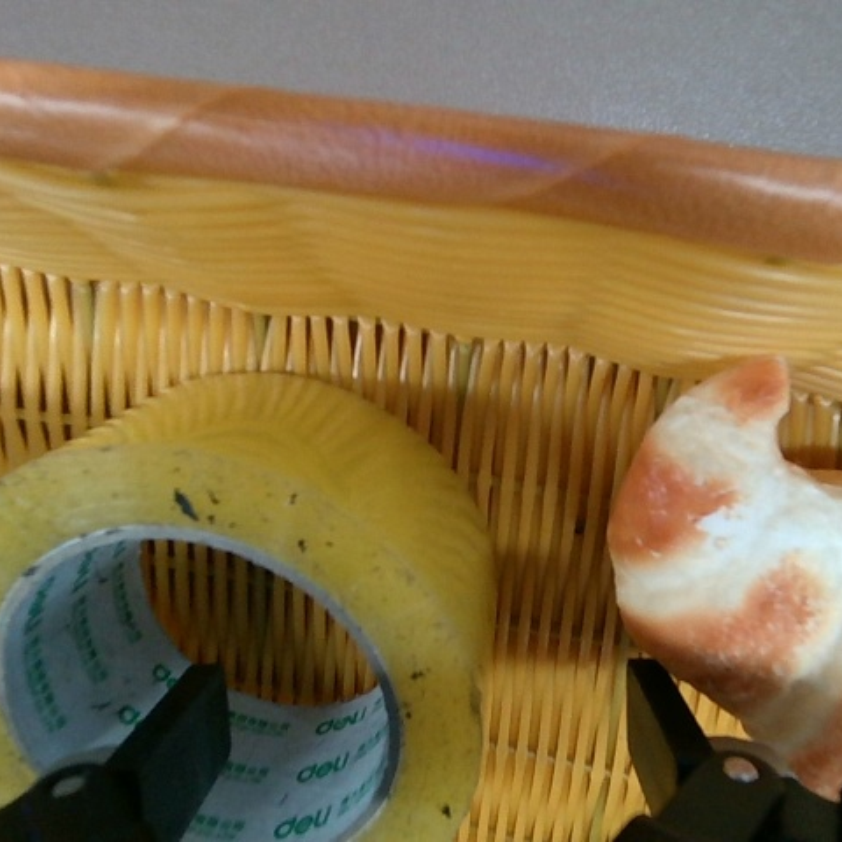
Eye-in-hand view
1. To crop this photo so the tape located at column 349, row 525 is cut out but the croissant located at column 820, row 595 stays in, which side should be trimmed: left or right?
left
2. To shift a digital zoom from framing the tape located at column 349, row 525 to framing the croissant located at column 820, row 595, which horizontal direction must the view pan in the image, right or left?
right
